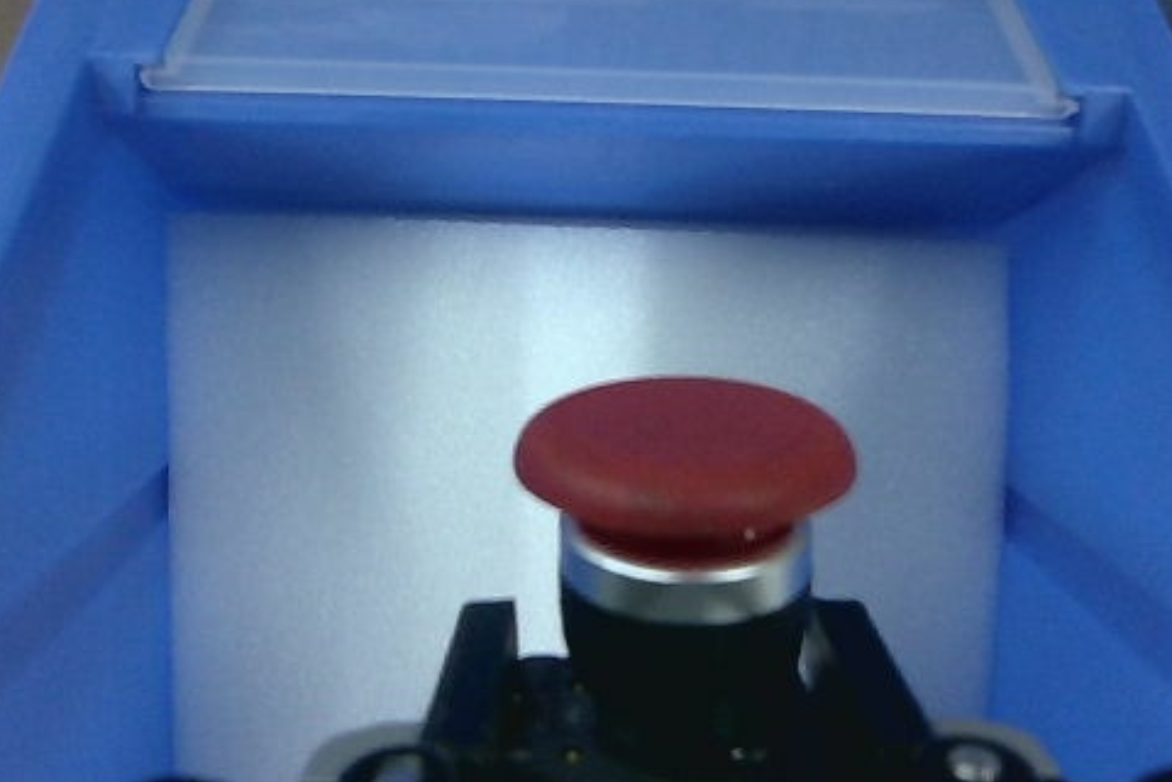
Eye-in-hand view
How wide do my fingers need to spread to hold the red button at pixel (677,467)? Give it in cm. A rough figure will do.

4 cm

